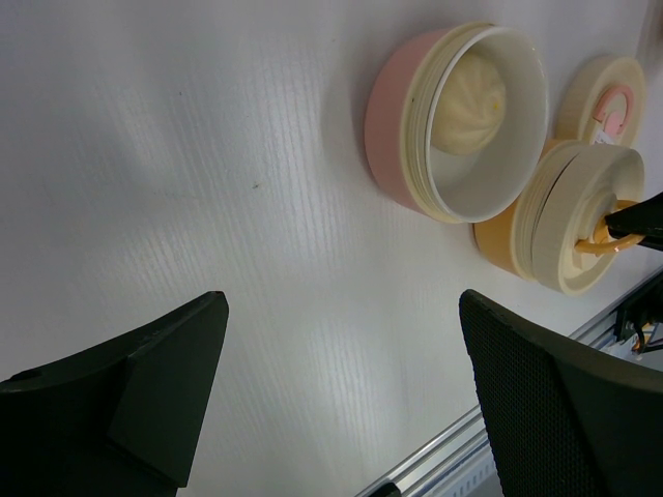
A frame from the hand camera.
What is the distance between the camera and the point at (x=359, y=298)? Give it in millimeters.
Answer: 291 mm.
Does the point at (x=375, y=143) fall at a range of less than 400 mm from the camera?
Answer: Yes.
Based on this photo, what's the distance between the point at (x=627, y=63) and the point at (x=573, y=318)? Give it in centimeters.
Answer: 29.1 cm.
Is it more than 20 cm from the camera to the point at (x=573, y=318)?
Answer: Yes.
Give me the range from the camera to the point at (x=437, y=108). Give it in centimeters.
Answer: 22.9 cm.
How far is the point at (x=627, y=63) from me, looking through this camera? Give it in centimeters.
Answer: 35.6 cm.
